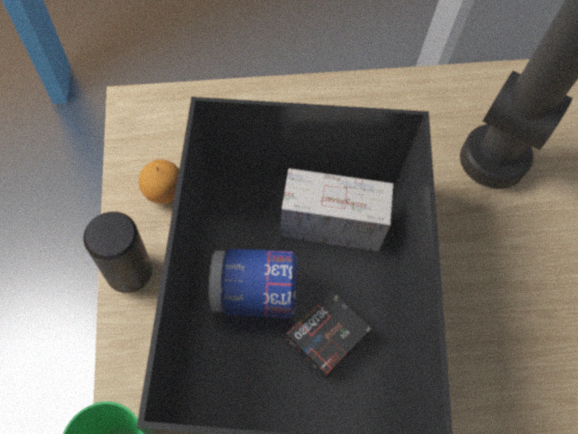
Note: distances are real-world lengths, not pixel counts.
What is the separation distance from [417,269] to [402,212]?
126 mm

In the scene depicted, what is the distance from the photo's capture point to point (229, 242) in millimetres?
821

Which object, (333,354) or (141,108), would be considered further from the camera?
(141,108)

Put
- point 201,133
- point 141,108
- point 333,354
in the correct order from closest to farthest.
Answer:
point 333,354 < point 201,133 < point 141,108

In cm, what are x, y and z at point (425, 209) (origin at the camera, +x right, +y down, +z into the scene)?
(16.1, -0.9, 69.5)

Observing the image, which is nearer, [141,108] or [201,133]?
[201,133]

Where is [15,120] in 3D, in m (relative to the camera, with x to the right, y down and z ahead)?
(-0.968, -0.339, 1.994)

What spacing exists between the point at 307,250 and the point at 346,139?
16.3 centimetres

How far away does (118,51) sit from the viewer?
7.096ft

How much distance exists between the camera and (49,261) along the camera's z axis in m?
1.757

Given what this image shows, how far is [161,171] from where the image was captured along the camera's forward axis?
80.4 cm

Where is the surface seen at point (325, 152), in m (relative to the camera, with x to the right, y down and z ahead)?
(0.051, -0.090, 0.817)

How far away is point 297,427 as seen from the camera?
2.331ft

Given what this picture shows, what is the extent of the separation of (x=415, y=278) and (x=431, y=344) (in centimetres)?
11.1

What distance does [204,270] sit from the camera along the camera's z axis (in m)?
0.799

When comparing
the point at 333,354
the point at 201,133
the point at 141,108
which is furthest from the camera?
the point at 141,108

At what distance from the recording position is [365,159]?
0.827 m

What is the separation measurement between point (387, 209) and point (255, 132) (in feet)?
0.667

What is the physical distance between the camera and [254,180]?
0.871 meters

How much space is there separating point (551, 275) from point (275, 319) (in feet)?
1.280

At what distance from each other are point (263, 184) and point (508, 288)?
374 millimetres

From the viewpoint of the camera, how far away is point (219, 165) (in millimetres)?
860

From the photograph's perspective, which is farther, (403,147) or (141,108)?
(141,108)
